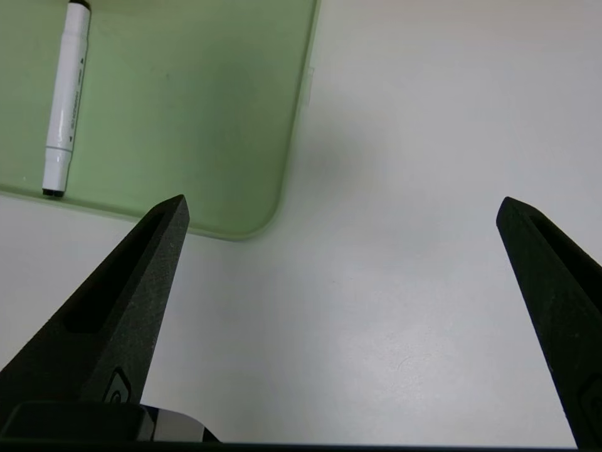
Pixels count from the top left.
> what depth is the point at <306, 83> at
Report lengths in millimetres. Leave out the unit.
313
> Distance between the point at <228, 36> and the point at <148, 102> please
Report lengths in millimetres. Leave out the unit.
81
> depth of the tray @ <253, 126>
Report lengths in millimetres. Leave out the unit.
315
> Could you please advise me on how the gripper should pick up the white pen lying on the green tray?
Close the fingers gently across the middle of its barrel, one on each long side, and lift it straight up.
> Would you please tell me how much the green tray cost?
Sorry, I can't tell from the photo.
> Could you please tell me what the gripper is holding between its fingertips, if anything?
Nothing; the fingertips are apart and empty.
